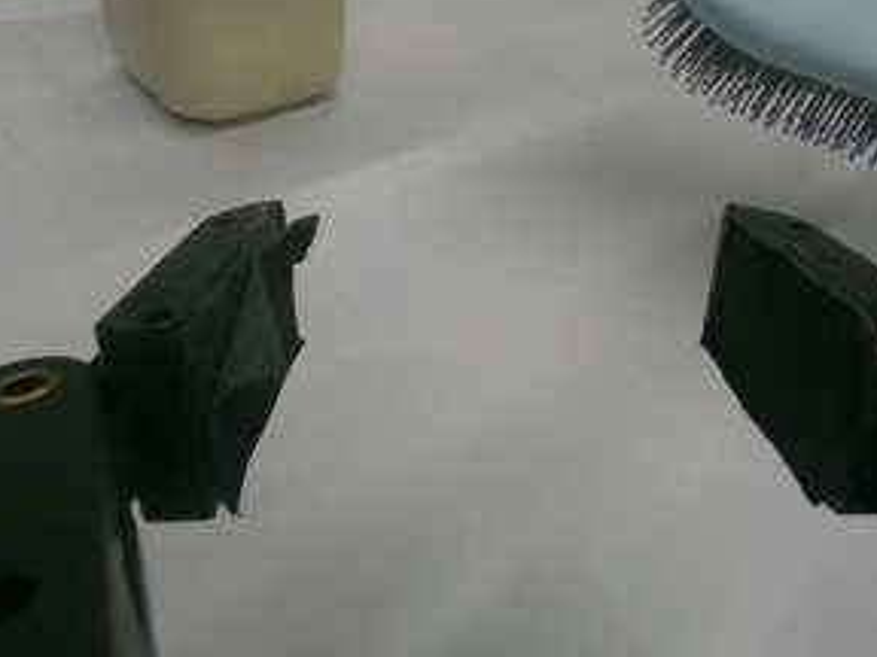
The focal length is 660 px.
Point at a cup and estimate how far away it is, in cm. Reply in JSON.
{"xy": [223, 10], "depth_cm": 23.4}
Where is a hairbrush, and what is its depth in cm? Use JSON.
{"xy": [857, 31], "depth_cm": 19.8}
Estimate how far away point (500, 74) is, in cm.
34.6
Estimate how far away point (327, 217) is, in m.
0.241
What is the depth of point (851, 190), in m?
0.316
